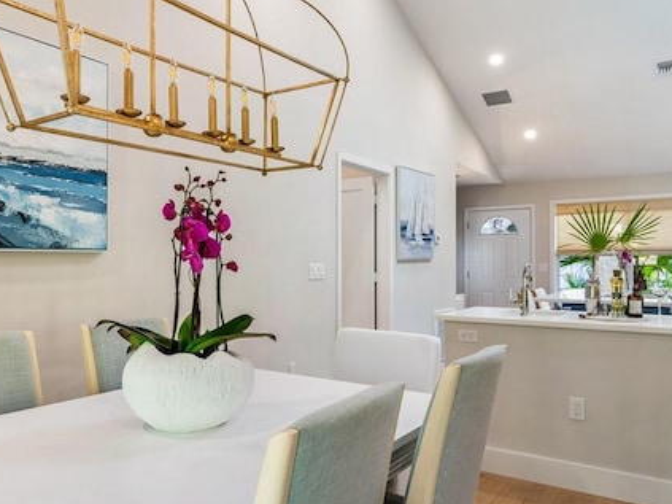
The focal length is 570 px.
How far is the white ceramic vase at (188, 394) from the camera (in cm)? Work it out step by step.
Edge pixels: (122, 381), (251, 393)
True size ≈ 33.1 cm
Apparent size = √((251 − 122)² + (393 − 381)²) = 130 px
Depth = focal length × true size / apparent size = 570 × 33.1 / 130 = 145.1 cm
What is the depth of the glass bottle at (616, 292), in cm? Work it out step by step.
Edge pixels: (617, 268), (617, 317)
True size ≈ 26.0 cm
Apparent size = 317 − 268 = 49 px
Depth = focal length × true size / apparent size = 570 × 26.0 / 49 = 302.4 cm
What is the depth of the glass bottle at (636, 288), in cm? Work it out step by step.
Edge pixels: (637, 266), (633, 317)
True size ≈ 27.4 cm
Apparent size = √((637 − 633)² + (317 − 266)²) = 51 px
Depth = focal length × true size / apparent size = 570 × 27.4 / 51 = 306.2 cm
